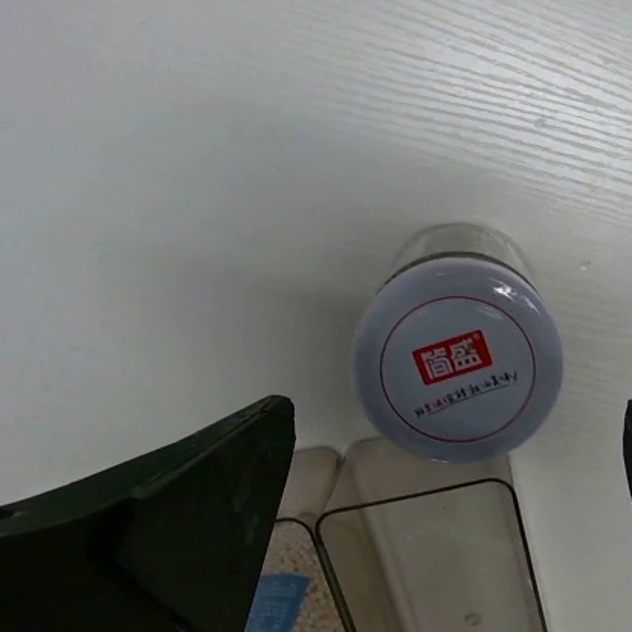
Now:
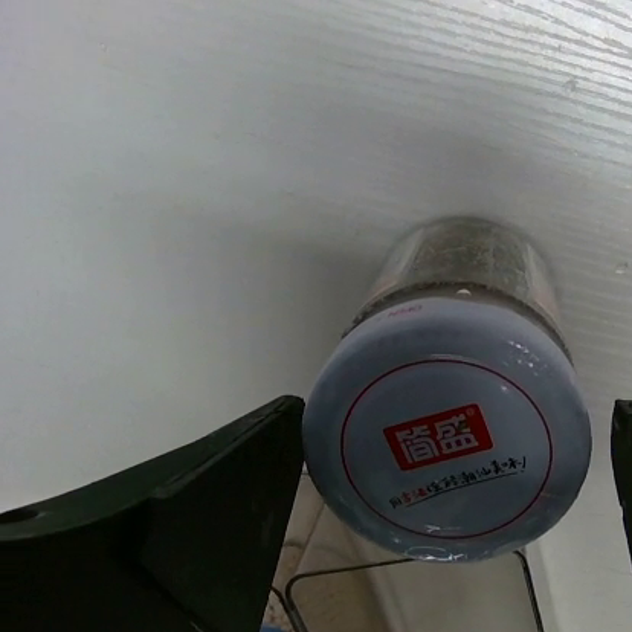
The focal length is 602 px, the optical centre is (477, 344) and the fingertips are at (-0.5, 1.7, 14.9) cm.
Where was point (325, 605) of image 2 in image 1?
[342, 552]
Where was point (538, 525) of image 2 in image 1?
[524, 428]
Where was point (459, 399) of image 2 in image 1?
[468, 326]
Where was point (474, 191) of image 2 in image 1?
[465, 205]
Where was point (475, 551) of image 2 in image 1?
[478, 453]
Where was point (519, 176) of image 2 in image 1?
[501, 193]
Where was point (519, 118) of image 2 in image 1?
[501, 147]
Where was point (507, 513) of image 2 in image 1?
[502, 419]
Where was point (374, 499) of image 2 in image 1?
[404, 410]
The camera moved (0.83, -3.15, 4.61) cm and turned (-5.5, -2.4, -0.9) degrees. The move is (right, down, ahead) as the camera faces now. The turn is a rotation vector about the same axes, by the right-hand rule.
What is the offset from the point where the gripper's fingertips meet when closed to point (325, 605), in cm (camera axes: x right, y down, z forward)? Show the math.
Same point in image 1: (342, 552)
Lens distortion: small
With the camera's turn undone = (342, 552) rotated by (5.5, 2.4, 0.9) degrees = (369, 486)
Shift in y = 486 - 605 = -119 px
Pixels from centre = 486 - 344 = 142 px
Depth = (focal length * move down - pixels from centre * move ahead) / shift = (602 * (-3.15) - 142 * 4.61) / (-119) = (-1896.3 - 654.62) / (-119) = -2550.92 / (-119) = 21.4 cm
Right of the camera = (x - centre x) * depth / focal length = (325 - 477) * 21.4 / 602 = -5.4 cm
Down from the camera = (y - centre y) * depth / focal length = (605 - 344) * 21.4 / 602 = 9.3 cm
From the fingertips = (right, down, depth) - fingertips = (-5.4, 9.3, 21.4) - (-0.5, 1.7, 14.9) = (-4.9, 7.6, 6.5) cm
Is that point where the fingertips would close? no
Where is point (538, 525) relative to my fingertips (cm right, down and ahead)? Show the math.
Same point in image 1: (524, 428)
Lens distortion: small
With the camera's turn undone = (524, 428) rotated by (5.5, 2.4, 0.9) degrees = (548, 371)
Shift in y = 371 - 525 = -154 px
Pixels from centre = 371 - 344 = 27 px
Depth = (focal length * move down - pixels from centre * move ahead) / shift = (602 * (-3.15) - 27 * 4.61) / (-154) = (-1896.3 - 124.47) / (-154) = -2020.77 / (-154) = 13.1 cm
Right of the camera = (x - centre x) * depth / focal length = (538 - 477) * 13.1 / 602 = 1.3 cm
Down from the camera = (y - centre y) * depth / focal length = (525 - 344) * 13.1 / 602 = 3.9 cm
From the fingertips = (right, down, depth) - fingertips = (1.3, 3.9, 13.1) - (-0.5, 1.7, 14.9) = (1.8, 2.2, -1.8) cm
Is that point where the fingertips would close? maybe
